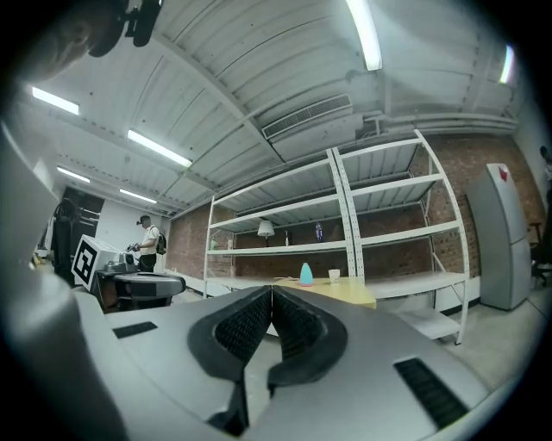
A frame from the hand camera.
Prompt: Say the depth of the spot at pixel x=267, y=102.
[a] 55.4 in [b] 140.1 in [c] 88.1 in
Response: a

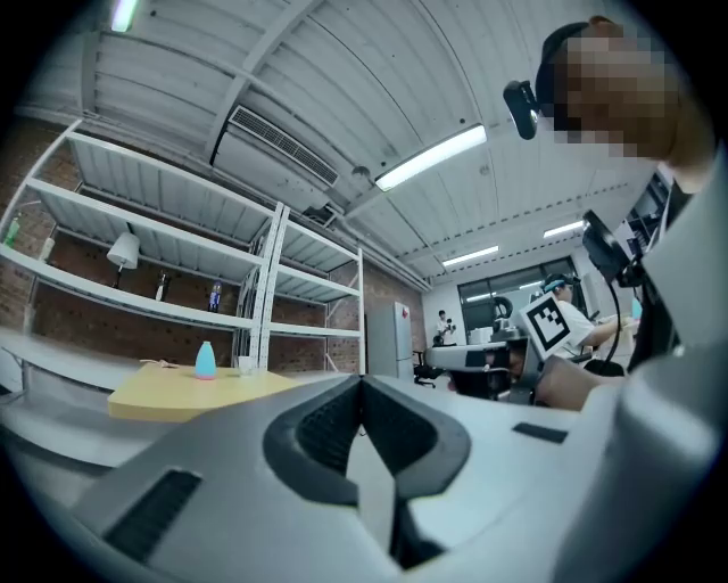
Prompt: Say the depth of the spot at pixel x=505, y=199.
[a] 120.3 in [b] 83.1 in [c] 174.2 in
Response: b

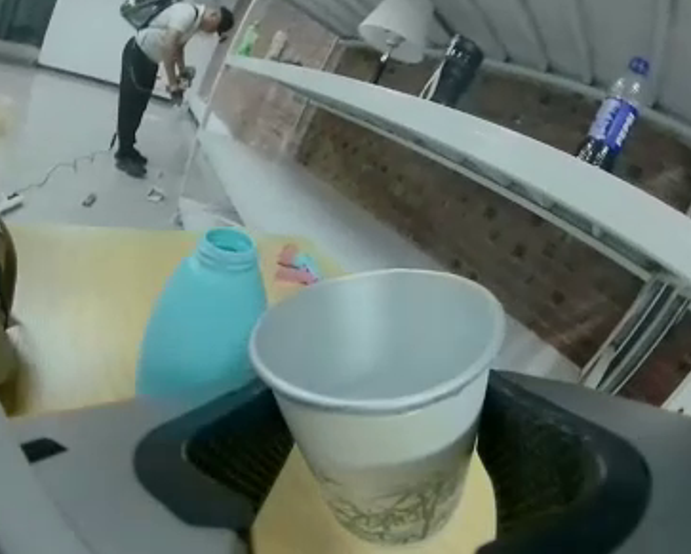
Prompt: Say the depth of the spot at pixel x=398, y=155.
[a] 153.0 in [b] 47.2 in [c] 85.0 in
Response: b

